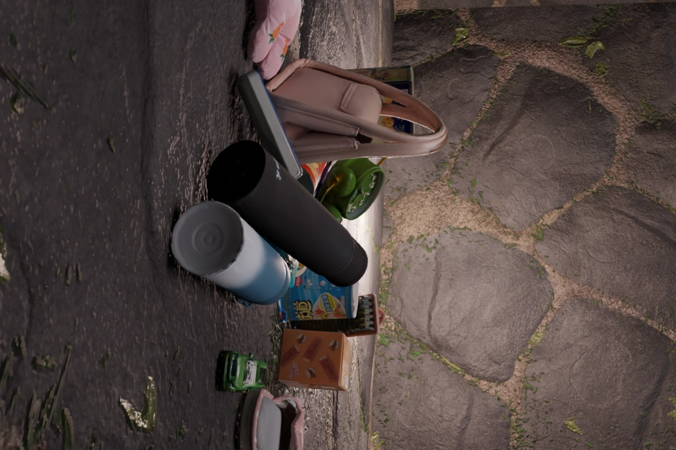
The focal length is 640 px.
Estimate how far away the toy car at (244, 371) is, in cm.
69.1
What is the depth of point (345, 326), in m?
0.991
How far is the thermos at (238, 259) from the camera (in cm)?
62.3
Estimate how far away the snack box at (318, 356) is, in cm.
96.3
